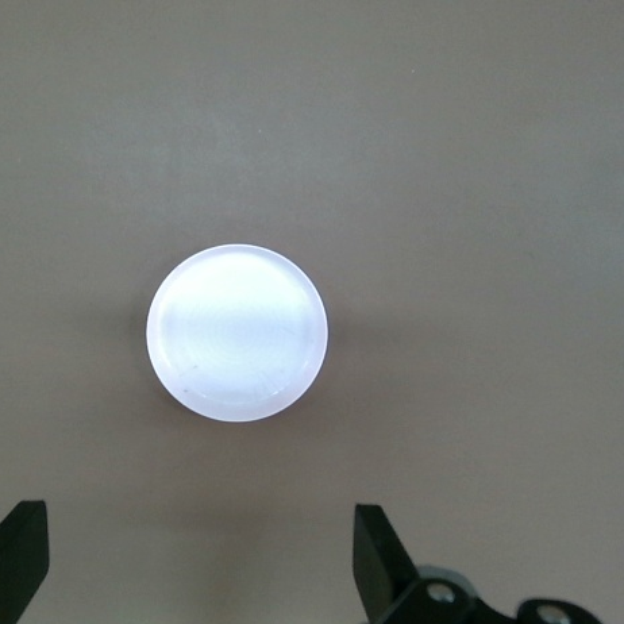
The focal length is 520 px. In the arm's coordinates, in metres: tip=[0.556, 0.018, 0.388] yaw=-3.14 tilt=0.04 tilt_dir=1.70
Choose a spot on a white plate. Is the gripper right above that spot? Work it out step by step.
White plate: at (238, 316)
Going straight down, the gripper lands at: (223, 326)
Offset right in the image ≈ 0.015 m
Offset up in the image ≈ 0.010 m
Image right, in the arm's axes = (cos(yaw), sin(yaw)) = (cos(-3.14), sin(-3.14)) = (-1.000, -0.002)
Image up, in the arm's axes = (-sin(yaw), cos(yaw)) = (0.002, -1.000)
Move = offset right × image right + offset up × image up = 0.015 × (-1.000, -0.002) + 0.010 × (0.002, -1.000) = (-0.015, -0.010) m
New position = tip + move = (0.556, 0.018) + (-0.015, -0.010) = (0.541, 0.008) m
Length of the move = √((-0.015)² + (-0.010)²) = 0.018 m
Lined up (within 0.02 m)? 0.018 < 0.02, so yes
